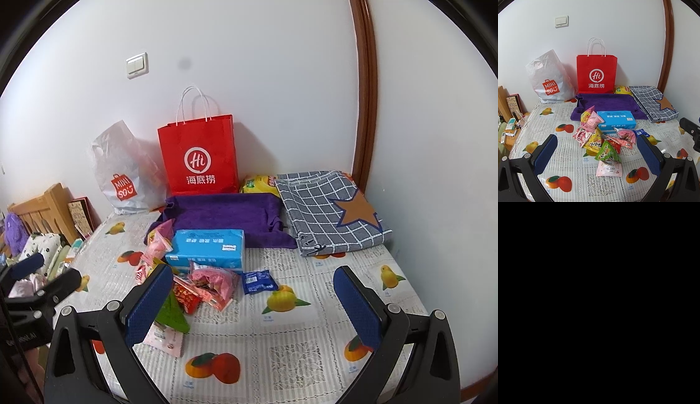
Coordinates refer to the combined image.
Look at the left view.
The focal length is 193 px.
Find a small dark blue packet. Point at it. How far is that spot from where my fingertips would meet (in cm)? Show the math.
Where the fingertips would meet: pixel (254, 264), depth ≈ 12.9 cm
Small dark blue packet: pixel (259, 281), depth ≈ 33.8 cm
Ahead = object depth - fingertip depth = 33.8 - 12.9 = 20.9 cm
Right of the fingertips ≈ 1.1 cm
Down from the fingertips ≈ 9.3 cm
Straight-line distance = √(ahead² + right² + down²) = √(20.9² + 1.1² + 9.3²) = 22.9 cm
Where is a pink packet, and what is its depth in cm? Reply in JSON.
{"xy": [215, 280], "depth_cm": 30.2}
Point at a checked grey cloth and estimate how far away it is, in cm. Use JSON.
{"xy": [330, 208], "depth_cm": 52.3}
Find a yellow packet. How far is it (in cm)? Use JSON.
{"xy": [258, 185], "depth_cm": 62.9}
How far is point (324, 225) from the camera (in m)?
0.459
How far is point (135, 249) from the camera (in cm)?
44.1
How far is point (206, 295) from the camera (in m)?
0.316
